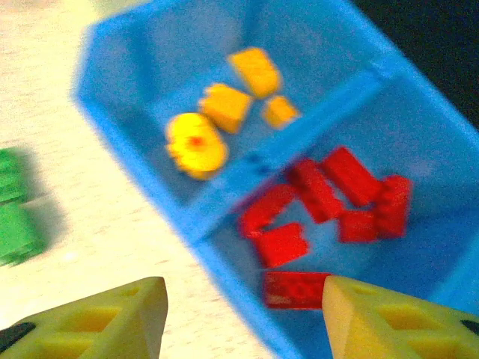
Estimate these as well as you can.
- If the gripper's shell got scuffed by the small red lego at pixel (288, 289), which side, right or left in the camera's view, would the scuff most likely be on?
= right
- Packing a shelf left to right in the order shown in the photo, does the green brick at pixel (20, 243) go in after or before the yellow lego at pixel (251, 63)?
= before
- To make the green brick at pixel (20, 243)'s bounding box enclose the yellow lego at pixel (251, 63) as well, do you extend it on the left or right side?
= right
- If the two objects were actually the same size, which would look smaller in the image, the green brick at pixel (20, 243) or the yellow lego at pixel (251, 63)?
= the yellow lego
